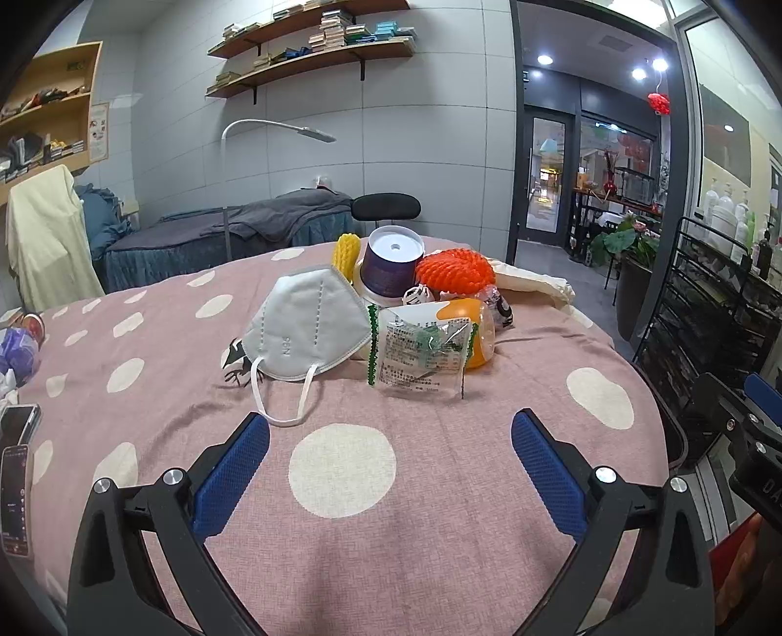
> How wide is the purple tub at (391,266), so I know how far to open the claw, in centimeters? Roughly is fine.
I'd say 6 cm.
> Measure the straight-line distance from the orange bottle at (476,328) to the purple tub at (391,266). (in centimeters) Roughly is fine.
roughly 13 cm
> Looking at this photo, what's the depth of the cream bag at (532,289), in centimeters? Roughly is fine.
Its depth is about 32 cm.
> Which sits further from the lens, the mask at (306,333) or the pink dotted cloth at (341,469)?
The mask is further.
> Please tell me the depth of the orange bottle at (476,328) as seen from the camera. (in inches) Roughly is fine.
Depth: 9 in.
